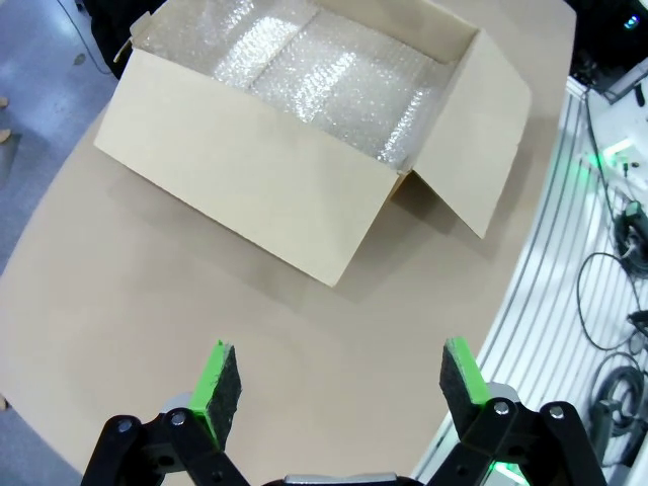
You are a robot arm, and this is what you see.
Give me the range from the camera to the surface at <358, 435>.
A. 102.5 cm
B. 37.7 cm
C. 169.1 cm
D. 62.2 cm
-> B.
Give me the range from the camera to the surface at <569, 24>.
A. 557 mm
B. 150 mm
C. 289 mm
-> A.
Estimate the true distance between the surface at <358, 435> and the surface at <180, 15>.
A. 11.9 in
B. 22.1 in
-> B.
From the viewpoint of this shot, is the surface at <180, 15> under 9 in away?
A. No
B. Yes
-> A.
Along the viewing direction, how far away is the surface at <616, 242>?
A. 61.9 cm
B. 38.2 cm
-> A.
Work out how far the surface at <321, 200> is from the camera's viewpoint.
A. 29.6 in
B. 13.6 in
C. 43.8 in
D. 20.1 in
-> B.
